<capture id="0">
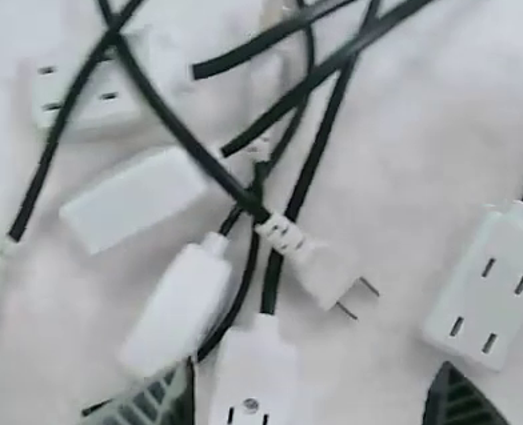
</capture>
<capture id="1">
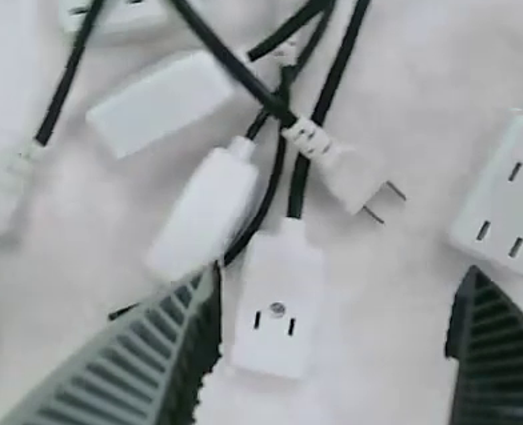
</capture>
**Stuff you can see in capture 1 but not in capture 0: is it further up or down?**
Down.

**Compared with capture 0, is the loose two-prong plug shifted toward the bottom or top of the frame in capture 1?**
Top.

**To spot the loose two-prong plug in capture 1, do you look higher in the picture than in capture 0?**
Yes.

